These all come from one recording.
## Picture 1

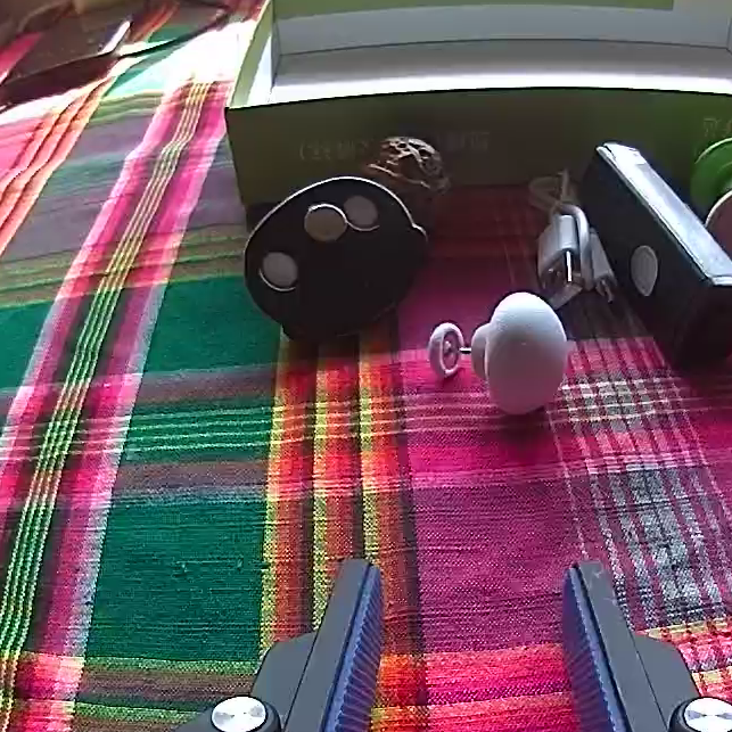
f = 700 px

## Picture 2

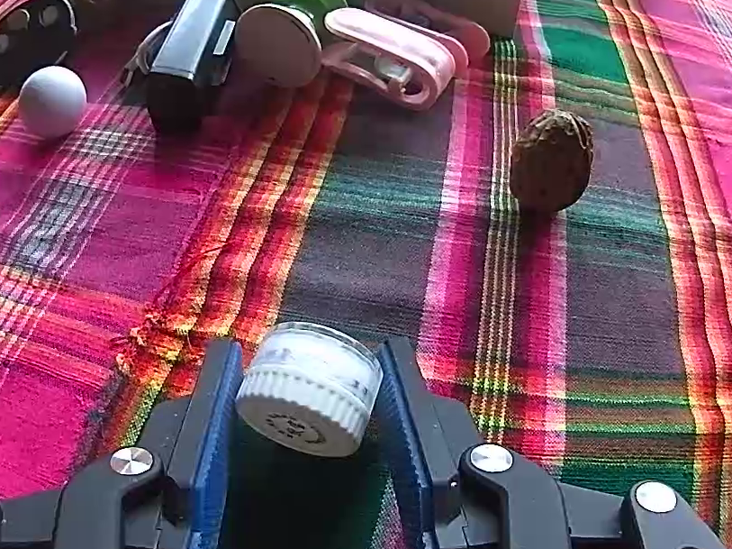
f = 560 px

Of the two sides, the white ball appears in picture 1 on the right.
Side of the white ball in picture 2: left.
